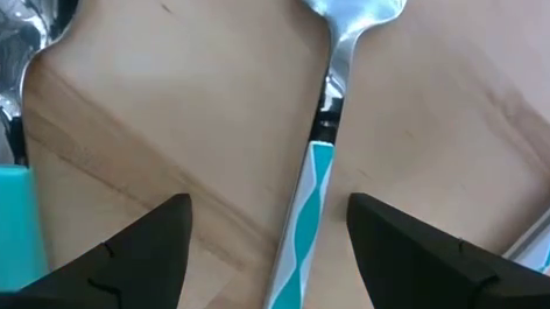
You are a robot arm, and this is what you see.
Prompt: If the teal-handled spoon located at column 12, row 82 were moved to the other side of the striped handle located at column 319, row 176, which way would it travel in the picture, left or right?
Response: right

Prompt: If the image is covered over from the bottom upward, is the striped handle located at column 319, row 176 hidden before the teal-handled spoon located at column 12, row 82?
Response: yes

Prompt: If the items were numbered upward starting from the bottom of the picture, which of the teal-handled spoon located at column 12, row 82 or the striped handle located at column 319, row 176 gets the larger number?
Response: the teal-handled spoon

